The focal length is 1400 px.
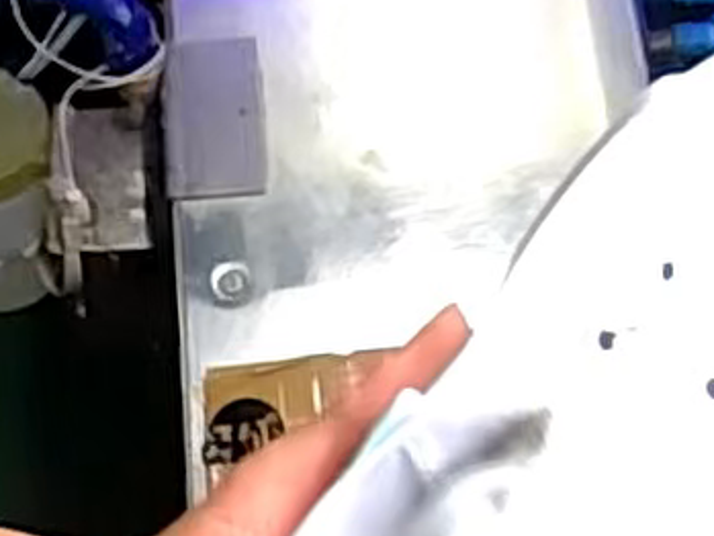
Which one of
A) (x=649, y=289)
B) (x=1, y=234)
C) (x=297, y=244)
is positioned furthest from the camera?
(x=1, y=234)

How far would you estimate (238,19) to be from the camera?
724 mm

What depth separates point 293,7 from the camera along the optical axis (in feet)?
2.383

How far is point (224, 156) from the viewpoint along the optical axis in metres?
0.680

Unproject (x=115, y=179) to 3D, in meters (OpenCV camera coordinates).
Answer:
(-0.128, -0.047, 0.744)

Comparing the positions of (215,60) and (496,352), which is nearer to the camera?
(496,352)

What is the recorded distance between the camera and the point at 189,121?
68.4 cm

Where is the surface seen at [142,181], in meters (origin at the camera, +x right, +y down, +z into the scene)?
(-0.115, -0.046, 0.749)

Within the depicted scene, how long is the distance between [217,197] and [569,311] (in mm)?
423

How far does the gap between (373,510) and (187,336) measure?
0.385 meters

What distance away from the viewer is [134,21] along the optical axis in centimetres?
65.2

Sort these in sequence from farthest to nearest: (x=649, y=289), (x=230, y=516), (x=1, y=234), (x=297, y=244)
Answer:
(x=1, y=234) → (x=297, y=244) → (x=230, y=516) → (x=649, y=289)

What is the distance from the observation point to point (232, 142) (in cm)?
68.3

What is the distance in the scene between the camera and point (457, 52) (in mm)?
708

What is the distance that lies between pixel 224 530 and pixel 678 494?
0.100 metres

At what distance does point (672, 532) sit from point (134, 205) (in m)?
0.520

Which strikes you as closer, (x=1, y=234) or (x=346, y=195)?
(x=346, y=195)

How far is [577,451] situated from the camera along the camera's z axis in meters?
0.266

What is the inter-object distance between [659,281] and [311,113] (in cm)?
45.1

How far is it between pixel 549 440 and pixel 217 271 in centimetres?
41.3

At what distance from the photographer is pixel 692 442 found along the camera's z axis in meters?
0.254

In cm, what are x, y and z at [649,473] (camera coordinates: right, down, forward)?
(5.4, 3.8, 25.8)

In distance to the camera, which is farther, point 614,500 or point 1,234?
point 1,234
